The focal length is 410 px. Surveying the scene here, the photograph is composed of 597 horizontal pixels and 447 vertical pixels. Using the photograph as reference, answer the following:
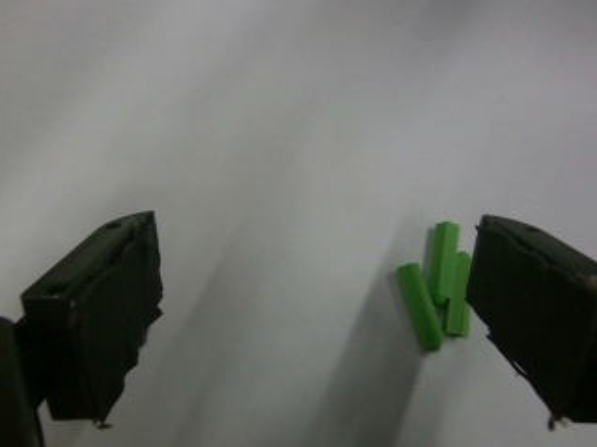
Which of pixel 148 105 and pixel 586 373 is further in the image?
pixel 148 105

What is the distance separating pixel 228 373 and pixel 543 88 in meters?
0.157

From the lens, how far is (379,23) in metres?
0.167

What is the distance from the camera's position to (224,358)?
0.113 m

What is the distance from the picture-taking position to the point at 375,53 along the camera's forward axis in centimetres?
16.1

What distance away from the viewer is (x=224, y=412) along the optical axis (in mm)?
109

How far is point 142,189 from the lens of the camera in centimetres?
13.0

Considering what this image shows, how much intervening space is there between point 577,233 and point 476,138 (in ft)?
0.151

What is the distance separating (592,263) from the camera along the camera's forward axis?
0.071 m

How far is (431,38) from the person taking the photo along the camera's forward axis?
0.167 meters

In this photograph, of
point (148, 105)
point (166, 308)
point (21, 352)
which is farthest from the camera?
point (148, 105)

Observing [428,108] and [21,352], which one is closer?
[21,352]

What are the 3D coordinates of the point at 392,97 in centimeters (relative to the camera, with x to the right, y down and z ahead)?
(3.5, -4.7, 15.4)

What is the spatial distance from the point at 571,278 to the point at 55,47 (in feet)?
0.576

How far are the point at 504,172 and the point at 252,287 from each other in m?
0.097

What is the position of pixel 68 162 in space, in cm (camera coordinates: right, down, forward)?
(-7.7, -2.0, 13.1)

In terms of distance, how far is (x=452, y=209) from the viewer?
0.138 m
